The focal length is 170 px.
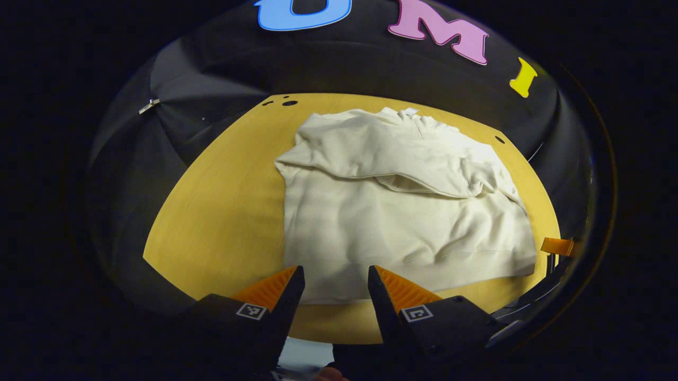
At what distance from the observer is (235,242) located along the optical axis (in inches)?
7.29

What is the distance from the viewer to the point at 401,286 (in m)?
0.100

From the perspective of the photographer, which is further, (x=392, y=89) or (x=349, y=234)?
(x=392, y=89)

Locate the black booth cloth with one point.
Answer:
[212, 96]

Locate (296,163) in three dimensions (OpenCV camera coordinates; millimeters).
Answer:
(-65, -54, 250)

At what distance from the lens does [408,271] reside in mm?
154

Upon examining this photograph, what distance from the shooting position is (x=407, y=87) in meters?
0.456

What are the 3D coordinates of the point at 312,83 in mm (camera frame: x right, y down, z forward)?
(-95, -451, 478)

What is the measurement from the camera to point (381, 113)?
0.384 m

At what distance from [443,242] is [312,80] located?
0.639m

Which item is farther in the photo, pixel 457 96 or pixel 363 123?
pixel 457 96

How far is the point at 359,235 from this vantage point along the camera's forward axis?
0.594ft

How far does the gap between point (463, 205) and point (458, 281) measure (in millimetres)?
133

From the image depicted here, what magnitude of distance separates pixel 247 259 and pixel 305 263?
7.7cm

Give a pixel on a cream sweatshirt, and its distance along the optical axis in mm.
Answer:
[392,211], 201 mm

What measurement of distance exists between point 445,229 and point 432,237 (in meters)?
0.028

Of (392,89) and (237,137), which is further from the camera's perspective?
(392,89)

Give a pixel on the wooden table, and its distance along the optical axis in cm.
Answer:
[222,211], 21.4 cm

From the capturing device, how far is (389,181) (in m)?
0.225

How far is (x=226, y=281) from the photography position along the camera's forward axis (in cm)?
15.0
